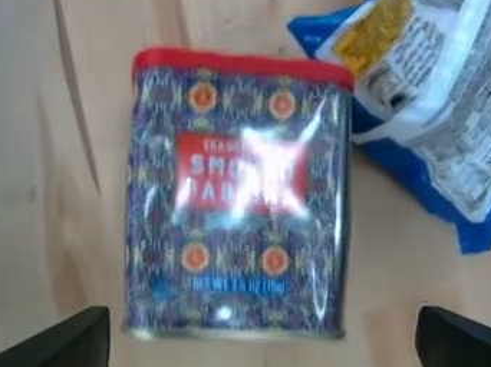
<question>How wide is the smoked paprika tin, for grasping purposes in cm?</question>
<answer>~6.2 cm</answer>
